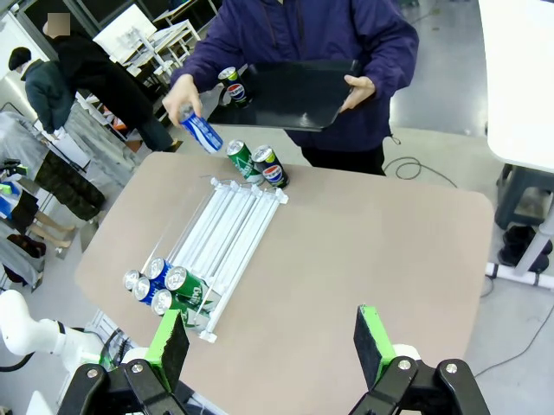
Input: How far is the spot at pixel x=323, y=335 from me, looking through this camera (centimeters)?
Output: 54.6
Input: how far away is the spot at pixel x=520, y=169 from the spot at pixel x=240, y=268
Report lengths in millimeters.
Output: 1158
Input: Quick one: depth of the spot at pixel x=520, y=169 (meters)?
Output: 0.999
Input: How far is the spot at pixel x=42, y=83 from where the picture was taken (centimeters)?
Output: 146.1
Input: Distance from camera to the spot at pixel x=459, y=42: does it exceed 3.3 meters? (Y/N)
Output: N
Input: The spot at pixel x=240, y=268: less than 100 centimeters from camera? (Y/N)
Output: Y
